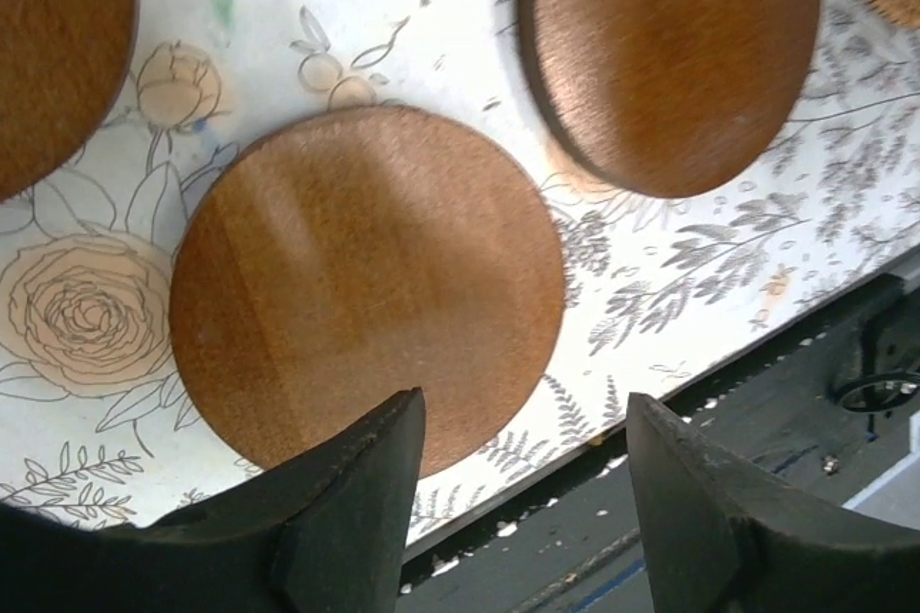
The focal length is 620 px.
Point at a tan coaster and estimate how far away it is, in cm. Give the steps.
Position in the image: (367, 280)
Opposite edges: (173, 280), (563, 297)
Size in pixels = √((563 - 173)² + (297 - 280)²) = 390 px
Actual size ≈ 10.7 cm
Depth = focal length · actual size / size in pixels = 620 · 10.7 / 390 = 17.0 cm
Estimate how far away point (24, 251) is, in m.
0.136
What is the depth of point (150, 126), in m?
0.139
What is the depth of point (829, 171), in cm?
24.7
